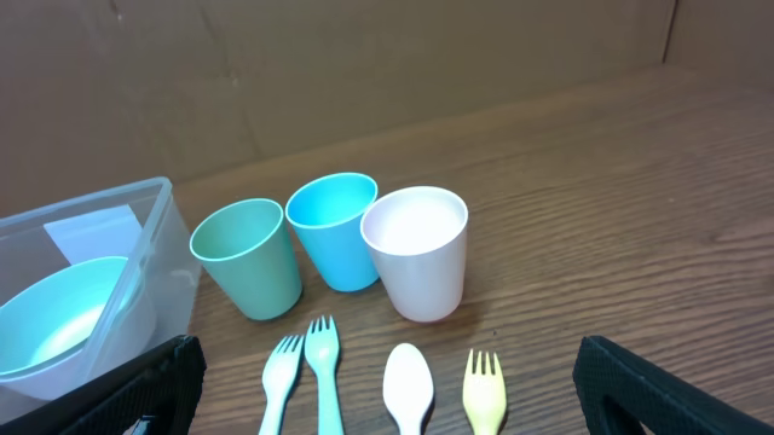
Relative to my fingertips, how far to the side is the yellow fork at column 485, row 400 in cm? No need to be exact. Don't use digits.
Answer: Six centimetres to the right
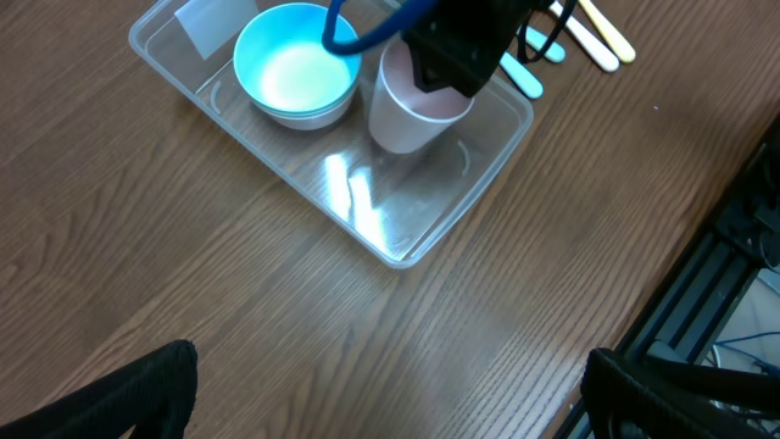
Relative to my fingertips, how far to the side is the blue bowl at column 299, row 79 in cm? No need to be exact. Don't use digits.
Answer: Ten centimetres to the left
